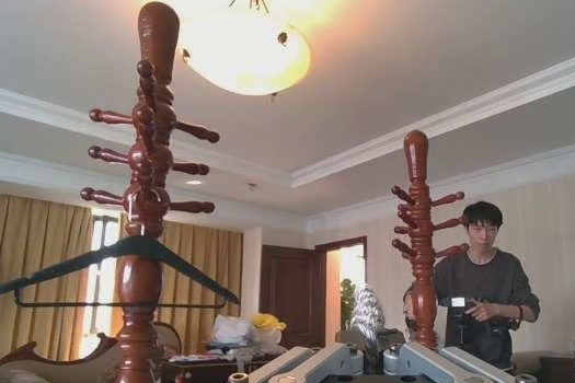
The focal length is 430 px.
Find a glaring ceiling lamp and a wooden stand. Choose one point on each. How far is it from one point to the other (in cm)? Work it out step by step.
Glaring ceiling lamp: pixel (246, 45), depth ≈ 176.6 cm
Wooden stand: pixel (137, 303), depth ≈ 81.3 cm
Difference in the image plane ≈ 92.7 cm
Depth difference = 176.6 − 81.3 = 95.3 cm
Distance = √(difference in the image plane² + depth difference²) = √(92.7² + 95.3²) = 132.9 cm
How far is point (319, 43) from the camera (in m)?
2.400
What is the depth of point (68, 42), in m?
2.381
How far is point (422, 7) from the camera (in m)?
2.111
